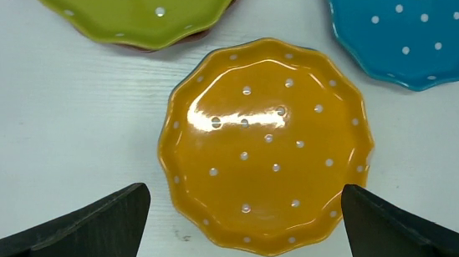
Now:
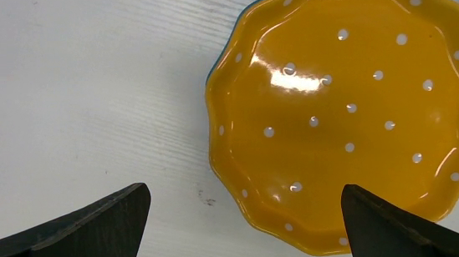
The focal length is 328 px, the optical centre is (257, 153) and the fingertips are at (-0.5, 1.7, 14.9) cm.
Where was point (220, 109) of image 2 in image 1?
[172, 164]
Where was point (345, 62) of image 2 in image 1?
[254, 108]
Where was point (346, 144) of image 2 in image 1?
[273, 166]
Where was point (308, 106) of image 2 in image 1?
[237, 146]
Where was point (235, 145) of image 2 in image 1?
[191, 187]
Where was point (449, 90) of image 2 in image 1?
[334, 108]
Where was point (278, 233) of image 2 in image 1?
[239, 246]
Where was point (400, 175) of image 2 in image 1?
[321, 178]
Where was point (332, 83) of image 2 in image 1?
[249, 125]
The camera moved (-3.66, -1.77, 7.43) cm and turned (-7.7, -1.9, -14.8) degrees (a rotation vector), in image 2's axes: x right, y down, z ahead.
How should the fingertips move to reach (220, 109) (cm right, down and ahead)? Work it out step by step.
Same point in image 1: (172, 164)
Lens distortion: small
Corrected for the turn = (172, 164) rotated by (7.7, 1.9, 14.8) degrees = (188, 100)
Disparity in x = 188 - 220 = -32 px
Pixels from centre = 188 - 257 = -69 px
Depth = (focal length × move right - pixels from centre × move ahead) / disparity = (328 × (-3.66) - (-69) × 7.43) / (-32) = (-1200.48 - (-512.67)) / (-32) = -687.81 / (-32) = 21.5 cm
Right of the camera = (x - centre x) × depth / focal length = (220 - 257) × 21.5 / 328 = -2.4 cm
Down from the camera = (y - centre y) × depth / focal length = (109 - 153) × 21.5 / 328 = -2.9 cm
From the fingertips = (right, down, depth) - fingertips = (-2.4, -2.9, 21.5) - (-0.5, 1.7, 14.9) = (-1.9, -4.6, 6.6) cm
Would closing now pinch that exact spot? no
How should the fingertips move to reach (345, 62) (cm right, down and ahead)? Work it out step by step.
Same point in image 1: (254, 108)
Lens distortion: small
Corrected for the turn = (254, 108) rotated by (7.7, 1.9, 14.8) degrees = (283, 65)
Disparity in x = 283 - 345 = -62 px
Pixels from centre = 283 - 257 = 26 px
Depth = (focal length × move right - pixels from centre × move ahead) / disparity = (328 × (-3.66) - 26 × 7.43) / (-62) = (-1200.48 - 193.18) / (-62) = -1393.66 / (-62) = 22.5 cm
Right of the camera = (x - centre x) × depth / focal length = (345 - 257) × 22.5 / 328 = 6.0 cm
Down from the camera = (y - centre y) × depth / focal length = (62 - 153) × 22.5 / 328 = -6.2 cm
From the fingertips = (right, down, depth) - fingertips = (6.0, -6.2, 22.5) - (-0.5, 1.7, 14.9) = (6.5, -7.9, 7.6) cm
Would closing now pinch that exact spot? no
